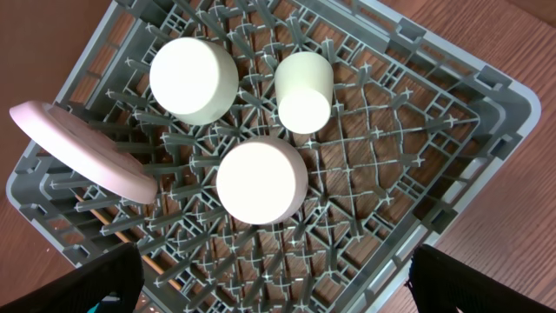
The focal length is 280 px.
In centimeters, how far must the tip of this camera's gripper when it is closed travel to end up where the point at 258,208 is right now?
24.4

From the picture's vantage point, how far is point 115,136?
17.38 inches

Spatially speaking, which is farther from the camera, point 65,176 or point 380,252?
point 65,176

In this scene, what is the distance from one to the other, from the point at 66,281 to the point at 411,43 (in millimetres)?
357

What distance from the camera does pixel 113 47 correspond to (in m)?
0.409

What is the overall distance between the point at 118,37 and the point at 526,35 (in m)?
0.555

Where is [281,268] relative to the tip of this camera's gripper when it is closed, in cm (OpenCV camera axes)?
(0.9, 12.7, 31.0)

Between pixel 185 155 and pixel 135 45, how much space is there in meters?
0.182

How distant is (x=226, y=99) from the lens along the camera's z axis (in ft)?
1.239

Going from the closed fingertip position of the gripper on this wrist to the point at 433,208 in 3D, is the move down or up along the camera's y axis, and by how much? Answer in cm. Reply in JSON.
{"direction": "down", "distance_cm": 2.5}

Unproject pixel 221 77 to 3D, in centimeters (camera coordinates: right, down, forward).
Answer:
(-6.9, -9.8, 35.5)

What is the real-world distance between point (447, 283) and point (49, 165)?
542 mm

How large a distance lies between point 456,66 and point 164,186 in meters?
0.437

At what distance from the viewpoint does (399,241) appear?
344 millimetres

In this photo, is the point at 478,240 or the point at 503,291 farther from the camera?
the point at 478,240

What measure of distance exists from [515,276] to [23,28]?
29.78 inches

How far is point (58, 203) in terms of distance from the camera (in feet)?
1.478

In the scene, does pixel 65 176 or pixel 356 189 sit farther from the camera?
pixel 65 176

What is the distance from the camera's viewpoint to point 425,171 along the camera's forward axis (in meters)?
0.373

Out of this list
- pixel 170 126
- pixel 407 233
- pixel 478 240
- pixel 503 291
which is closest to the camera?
pixel 503 291

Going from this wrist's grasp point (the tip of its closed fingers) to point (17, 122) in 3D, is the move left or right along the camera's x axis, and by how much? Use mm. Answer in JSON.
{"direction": "left", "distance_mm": 248}

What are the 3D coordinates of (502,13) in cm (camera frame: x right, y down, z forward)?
(29.3, -18.3, 36.1)

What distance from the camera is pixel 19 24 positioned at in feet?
1.313

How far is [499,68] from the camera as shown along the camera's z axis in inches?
14.23

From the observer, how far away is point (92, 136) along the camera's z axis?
1.107 feet

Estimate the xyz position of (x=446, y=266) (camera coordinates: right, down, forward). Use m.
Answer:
(0.047, 0.030, 0.076)

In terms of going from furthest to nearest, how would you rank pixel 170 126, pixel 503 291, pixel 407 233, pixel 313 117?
1. pixel 170 126
2. pixel 407 233
3. pixel 313 117
4. pixel 503 291
